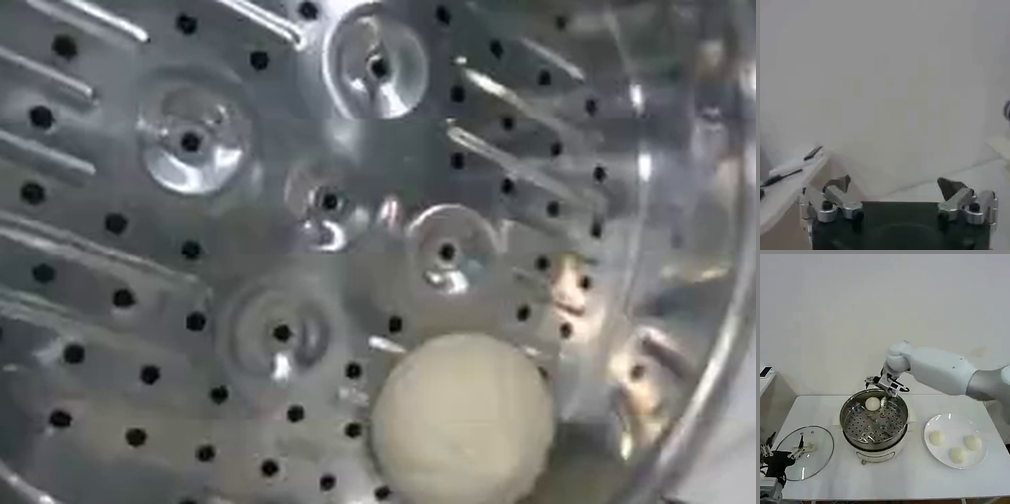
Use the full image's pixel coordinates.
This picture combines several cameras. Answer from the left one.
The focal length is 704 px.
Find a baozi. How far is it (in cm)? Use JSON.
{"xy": [462, 427], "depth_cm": 26.5}
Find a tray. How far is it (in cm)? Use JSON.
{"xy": [159, 183], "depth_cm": 23.4}
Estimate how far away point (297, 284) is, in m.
0.260
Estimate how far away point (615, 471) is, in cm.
27.7
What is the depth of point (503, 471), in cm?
26.6
